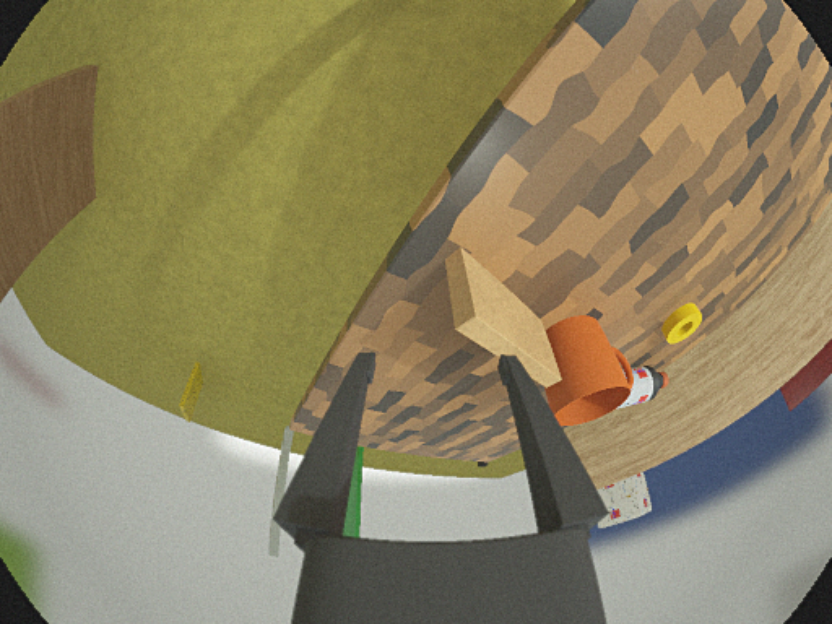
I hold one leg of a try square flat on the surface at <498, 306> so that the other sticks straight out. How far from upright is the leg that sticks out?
90°
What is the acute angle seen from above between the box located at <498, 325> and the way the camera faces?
46°
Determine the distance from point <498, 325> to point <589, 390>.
13.5 cm
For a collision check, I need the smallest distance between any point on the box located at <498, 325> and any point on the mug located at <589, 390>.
1.8 cm
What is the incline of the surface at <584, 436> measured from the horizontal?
90°
